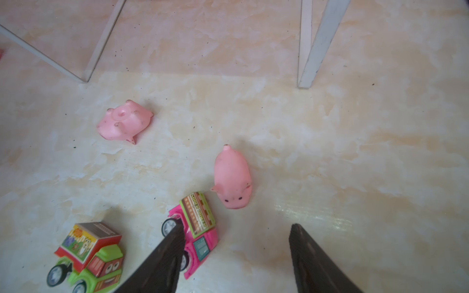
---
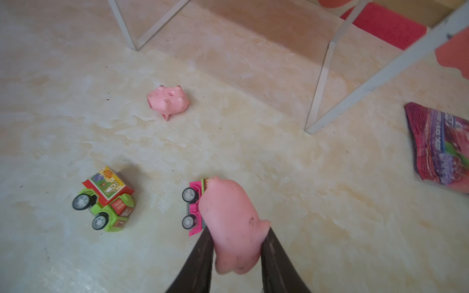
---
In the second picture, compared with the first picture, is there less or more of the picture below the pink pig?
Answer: More
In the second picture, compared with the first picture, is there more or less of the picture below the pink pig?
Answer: More
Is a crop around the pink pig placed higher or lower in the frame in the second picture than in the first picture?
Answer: Higher
